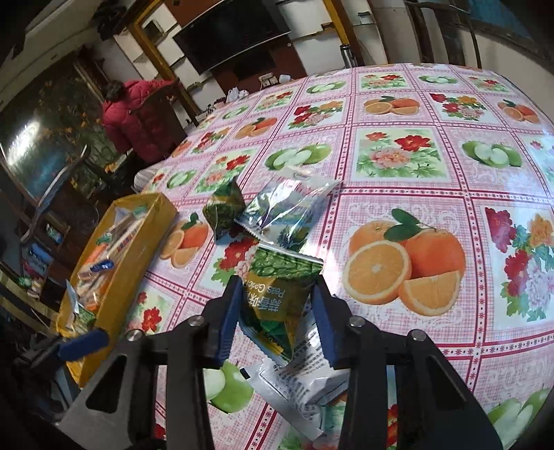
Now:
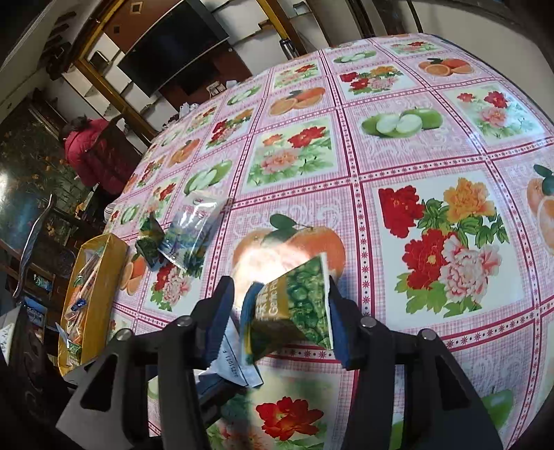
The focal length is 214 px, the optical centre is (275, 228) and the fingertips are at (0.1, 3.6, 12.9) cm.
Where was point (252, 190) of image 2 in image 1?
[365, 179]
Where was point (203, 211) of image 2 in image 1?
[308, 188]
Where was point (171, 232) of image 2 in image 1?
[259, 203]
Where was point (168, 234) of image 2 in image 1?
[254, 206]
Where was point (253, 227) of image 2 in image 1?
[373, 217]
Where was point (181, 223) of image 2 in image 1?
[275, 197]
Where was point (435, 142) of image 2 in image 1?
[519, 179]
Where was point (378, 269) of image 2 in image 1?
[489, 276]
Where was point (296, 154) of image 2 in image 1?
[408, 156]
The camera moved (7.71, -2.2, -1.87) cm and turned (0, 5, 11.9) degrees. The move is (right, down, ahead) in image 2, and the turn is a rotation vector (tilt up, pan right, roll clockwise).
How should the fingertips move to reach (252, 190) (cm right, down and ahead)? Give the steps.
Same point in image 1: (365, 179)
Lens distortion: too large to triangulate
Depth ≈ 20.4 cm
Right of the camera = (x − centre x) × depth / focal length = (252 − 275) × 20.4 / 214 = -2.2 cm
Down from the camera = (y − centre y) × depth / focal length = (190 − 228) × 20.4 / 214 = -3.6 cm
From the fingertips = (right, down, depth) − fingertips = (-2.2, -3.6, 20.4) − (0.1, 3.6, 12.9) = (-2.3, -7.2, 7.5) cm
Between the fingers? no
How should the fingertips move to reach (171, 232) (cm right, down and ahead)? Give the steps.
Same point in image 1: (259, 203)
Lens distortion: too large to triangulate
Depth ≈ 21.5 cm
Right of the camera ≈ -11.4 cm
Down from the camera ≈ 0.4 cm
From the fingertips = (right, down, depth) − fingertips = (-11.4, 0.4, 21.5) − (0.1, 3.6, 12.9) = (-11.5, -3.2, 8.6) cm
Between the fingers? no
